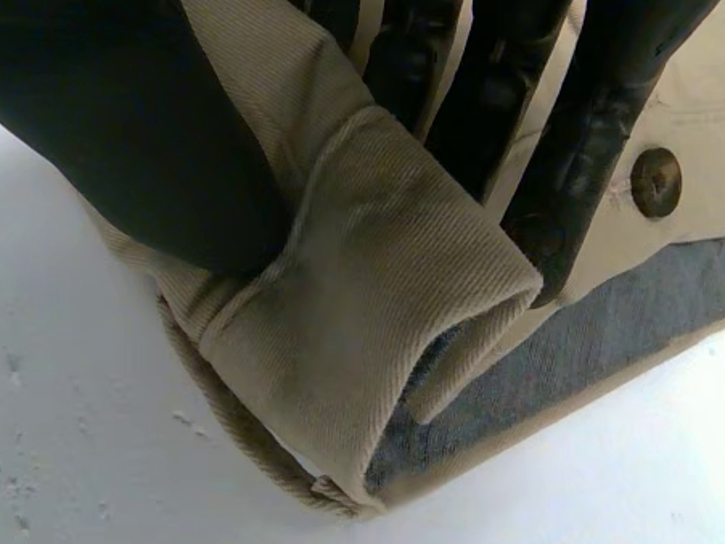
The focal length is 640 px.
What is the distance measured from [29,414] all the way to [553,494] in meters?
0.115

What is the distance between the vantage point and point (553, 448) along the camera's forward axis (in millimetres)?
154

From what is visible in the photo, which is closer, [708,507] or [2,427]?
[2,427]

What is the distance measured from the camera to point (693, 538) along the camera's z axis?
165 millimetres

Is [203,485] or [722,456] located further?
[722,456]

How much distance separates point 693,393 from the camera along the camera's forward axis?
18.2cm

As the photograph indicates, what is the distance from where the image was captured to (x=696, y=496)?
0.170 metres

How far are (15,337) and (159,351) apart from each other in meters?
0.026

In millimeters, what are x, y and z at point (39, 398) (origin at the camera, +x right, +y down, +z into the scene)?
(-59, 23, 111)

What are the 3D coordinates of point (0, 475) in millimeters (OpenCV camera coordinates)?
(-63, 35, 105)

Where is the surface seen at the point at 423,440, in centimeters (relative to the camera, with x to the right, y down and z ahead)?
(1.3, 3.7, 13.8)

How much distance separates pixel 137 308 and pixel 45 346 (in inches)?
0.71

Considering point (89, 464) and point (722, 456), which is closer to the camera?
point (89, 464)

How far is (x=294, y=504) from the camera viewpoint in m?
0.123

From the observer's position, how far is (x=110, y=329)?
4.67 inches

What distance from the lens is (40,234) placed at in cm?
11.9

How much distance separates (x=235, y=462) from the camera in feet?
0.397

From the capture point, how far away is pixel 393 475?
5.21 inches

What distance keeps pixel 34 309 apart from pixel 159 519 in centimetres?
4.5

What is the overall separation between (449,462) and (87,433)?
75mm
